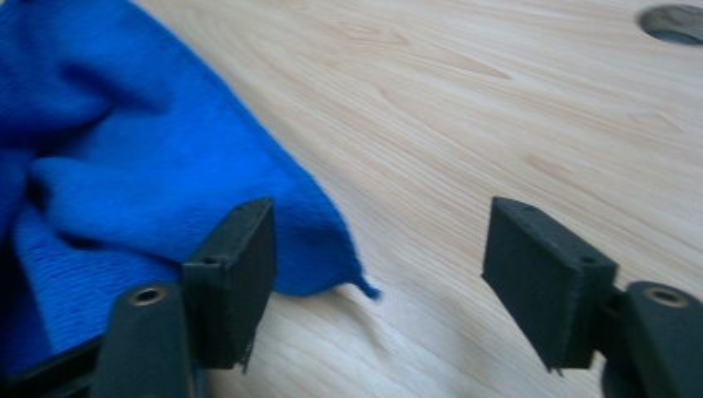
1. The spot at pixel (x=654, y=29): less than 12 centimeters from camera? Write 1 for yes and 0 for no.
0
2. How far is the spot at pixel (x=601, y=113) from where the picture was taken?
The spot at pixel (x=601, y=113) sits about 18.6 centimeters away.
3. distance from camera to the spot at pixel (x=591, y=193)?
About 15.9 centimeters from the camera.
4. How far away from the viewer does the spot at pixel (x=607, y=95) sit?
About 19.4 centimeters.
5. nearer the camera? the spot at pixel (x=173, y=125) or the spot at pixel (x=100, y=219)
The spot at pixel (x=100, y=219).
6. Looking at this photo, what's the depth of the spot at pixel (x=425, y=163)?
Maybe 17.9 centimeters.
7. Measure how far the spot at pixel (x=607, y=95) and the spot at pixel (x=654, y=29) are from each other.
Just about 7.8 centimeters.
